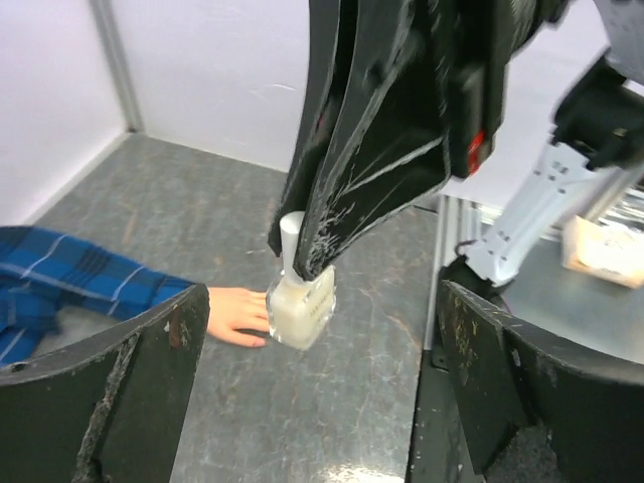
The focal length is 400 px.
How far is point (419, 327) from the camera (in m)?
0.646
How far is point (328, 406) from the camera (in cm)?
54.7
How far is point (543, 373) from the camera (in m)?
0.078
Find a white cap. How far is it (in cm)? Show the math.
Pixel: (292, 221)
Edges: (292, 212), (293, 282)
Size in pixels = √((293 − 292)² + (282 − 212)²) = 70 px
Physical size ≈ 3.1 cm
Depth = focal length × physical size / size in pixels = 400 × 3.1 / 70 = 17.7 cm
